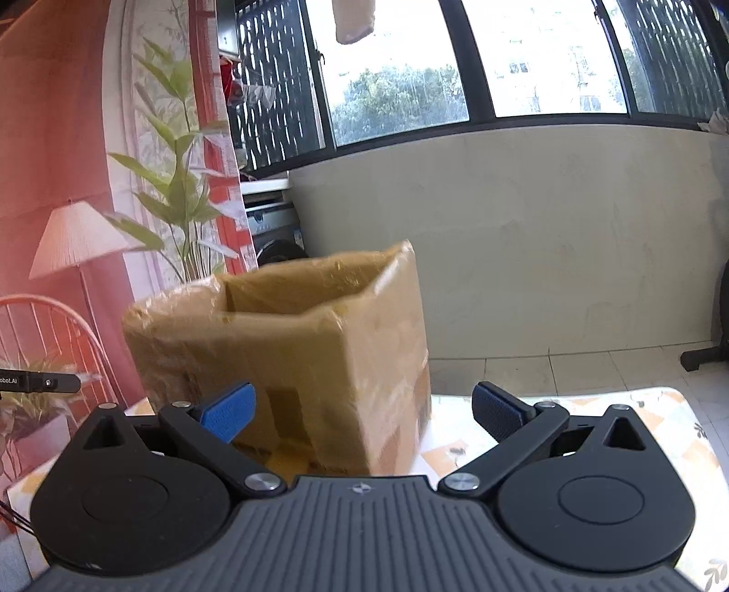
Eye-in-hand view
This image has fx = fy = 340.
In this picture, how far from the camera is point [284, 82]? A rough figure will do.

around 154 centimetres

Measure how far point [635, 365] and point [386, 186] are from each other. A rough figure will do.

around 135 centimetres

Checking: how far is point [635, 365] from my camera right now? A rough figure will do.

around 111 centimetres

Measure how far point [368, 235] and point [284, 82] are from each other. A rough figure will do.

around 101 centimetres

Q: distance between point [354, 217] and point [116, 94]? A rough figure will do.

around 110 centimetres

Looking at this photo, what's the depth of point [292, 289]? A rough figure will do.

around 43 centimetres

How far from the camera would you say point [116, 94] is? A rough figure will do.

around 50 centimetres

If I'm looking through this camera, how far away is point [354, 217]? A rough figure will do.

around 146 centimetres

